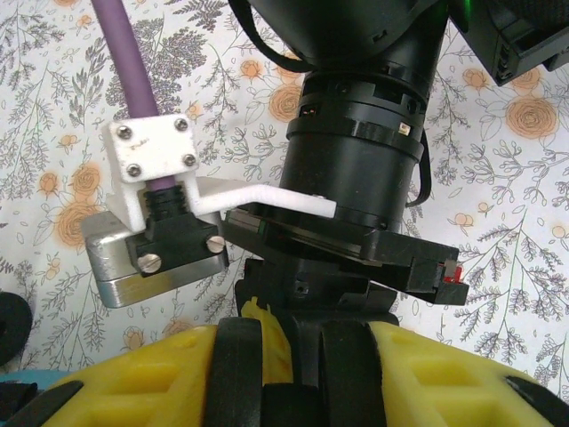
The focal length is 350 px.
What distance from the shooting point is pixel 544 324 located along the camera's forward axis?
241 millimetres

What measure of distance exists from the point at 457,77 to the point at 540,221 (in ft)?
0.45

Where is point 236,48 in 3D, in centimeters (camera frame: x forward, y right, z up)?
(34.0, -5.0, 16.3)

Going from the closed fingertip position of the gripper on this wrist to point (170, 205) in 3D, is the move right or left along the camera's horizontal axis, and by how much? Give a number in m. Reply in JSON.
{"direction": "left", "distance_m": 0.033}

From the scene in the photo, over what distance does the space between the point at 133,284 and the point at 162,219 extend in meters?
0.02

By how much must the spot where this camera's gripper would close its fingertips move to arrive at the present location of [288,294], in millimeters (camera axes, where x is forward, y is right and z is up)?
(35, -1, 5)

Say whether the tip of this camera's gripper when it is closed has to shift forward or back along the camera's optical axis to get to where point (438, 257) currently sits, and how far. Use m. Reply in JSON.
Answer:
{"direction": "forward", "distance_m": 0.028}

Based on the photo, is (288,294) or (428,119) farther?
(428,119)

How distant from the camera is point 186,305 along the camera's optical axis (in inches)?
10.90

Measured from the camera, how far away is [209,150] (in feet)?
1.03

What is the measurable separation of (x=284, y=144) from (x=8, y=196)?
0.883 feet

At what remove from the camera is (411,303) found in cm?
25.5

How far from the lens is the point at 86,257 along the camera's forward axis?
30.0 centimetres

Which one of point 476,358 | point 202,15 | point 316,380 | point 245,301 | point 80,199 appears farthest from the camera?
point 202,15

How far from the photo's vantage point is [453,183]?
27.5cm

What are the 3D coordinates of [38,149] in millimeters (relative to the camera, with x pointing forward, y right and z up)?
(338, -245, 63)

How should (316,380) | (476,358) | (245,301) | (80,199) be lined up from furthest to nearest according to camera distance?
(80,199), (245,301), (316,380), (476,358)

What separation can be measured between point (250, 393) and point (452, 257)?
0.10 meters

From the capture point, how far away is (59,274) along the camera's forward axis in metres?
0.30

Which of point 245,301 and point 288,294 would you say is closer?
point 288,294

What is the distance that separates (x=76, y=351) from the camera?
278 mm

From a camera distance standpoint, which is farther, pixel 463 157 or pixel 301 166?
pixel 463 157

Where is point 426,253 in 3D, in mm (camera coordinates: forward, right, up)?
(118, 47, -14)

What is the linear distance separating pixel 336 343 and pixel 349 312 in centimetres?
6.8

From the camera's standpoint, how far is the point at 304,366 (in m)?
0.12

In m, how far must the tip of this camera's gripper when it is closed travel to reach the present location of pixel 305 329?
0.03

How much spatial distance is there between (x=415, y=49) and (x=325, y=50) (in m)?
0.04
